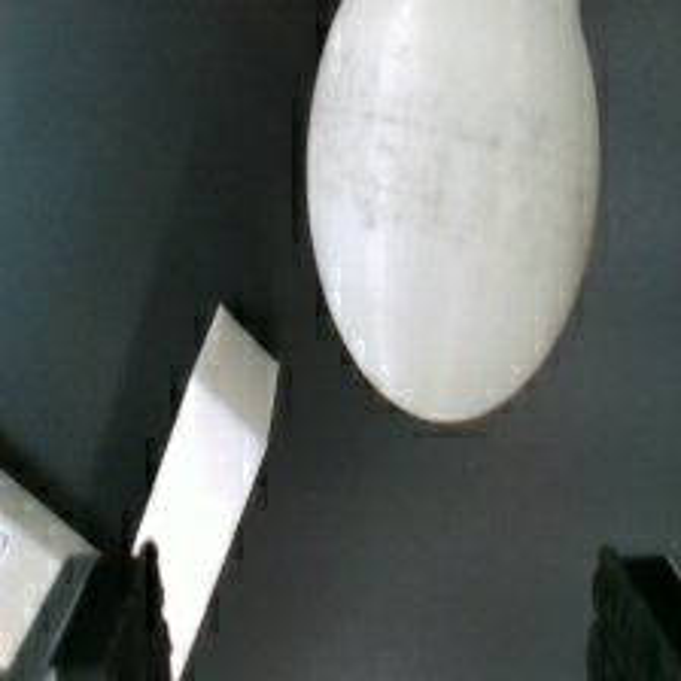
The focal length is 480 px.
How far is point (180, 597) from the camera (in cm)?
12.4
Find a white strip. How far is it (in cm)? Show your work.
Position in the image: (217, 442)
Edges: (158, 480), (241, 509)
Size in the image = √((241 - 158)² + (509 - 480)²) = 88 px
Real size ≈ 2.1 cm
Depth = focal length × real size / size in the image = 480 × 2.1 / 88 = 11.5 cm
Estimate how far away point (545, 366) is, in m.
0.149
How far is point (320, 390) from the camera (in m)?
0.148
